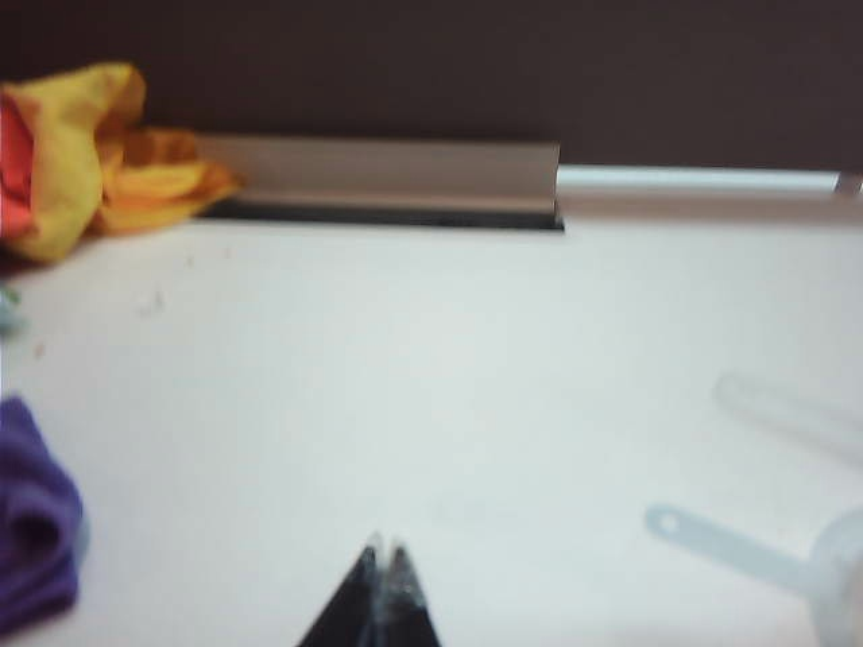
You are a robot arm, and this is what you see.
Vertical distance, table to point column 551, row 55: 0.13 m.
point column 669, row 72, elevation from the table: 0.12 m.
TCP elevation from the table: 0.14 m.
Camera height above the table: 0.22 m.
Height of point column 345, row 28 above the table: 0.15 m.
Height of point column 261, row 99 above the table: 0.09 m.
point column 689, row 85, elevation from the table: 0.11 m.
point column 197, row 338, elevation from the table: 0.00 m.
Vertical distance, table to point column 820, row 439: 0.00 m.
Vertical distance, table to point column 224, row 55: 0.13 m.
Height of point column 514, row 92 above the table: 0.10 m.
